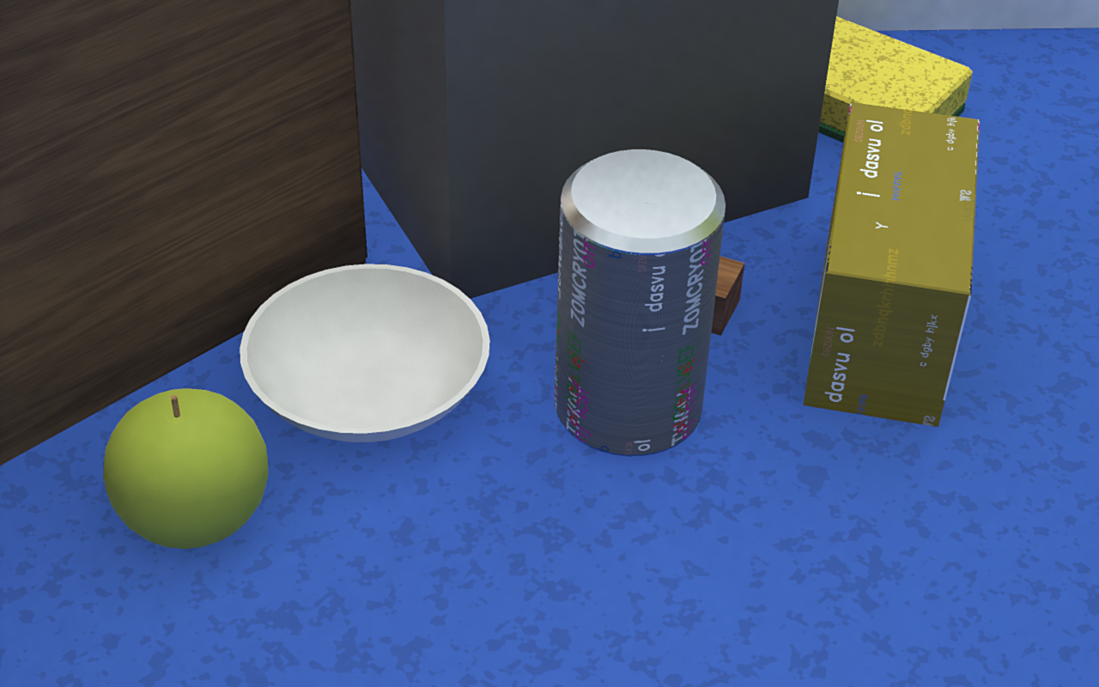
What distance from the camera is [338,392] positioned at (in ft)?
2.52

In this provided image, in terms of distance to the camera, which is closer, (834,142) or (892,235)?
(892,235)

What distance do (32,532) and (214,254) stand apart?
0.473ft

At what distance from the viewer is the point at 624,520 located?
720 millimetres

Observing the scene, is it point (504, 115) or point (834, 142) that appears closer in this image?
point (504, 115)

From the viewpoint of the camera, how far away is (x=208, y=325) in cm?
78.3

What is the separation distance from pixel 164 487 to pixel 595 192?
20.4 centimetres

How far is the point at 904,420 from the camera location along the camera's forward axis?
30.13 inches

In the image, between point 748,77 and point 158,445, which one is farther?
point 748,77

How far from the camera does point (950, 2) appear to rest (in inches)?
39.03

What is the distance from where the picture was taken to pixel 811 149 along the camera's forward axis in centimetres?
86.3

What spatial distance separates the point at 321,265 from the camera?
0.82 meters

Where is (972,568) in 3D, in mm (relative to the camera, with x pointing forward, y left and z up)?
(705, -174, -92)

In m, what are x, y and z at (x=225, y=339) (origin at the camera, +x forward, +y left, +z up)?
(0.796, 0.150, 0.002)

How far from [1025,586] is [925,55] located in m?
0.35

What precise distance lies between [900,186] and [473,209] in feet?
0.63

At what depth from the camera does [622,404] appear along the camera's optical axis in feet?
2.37
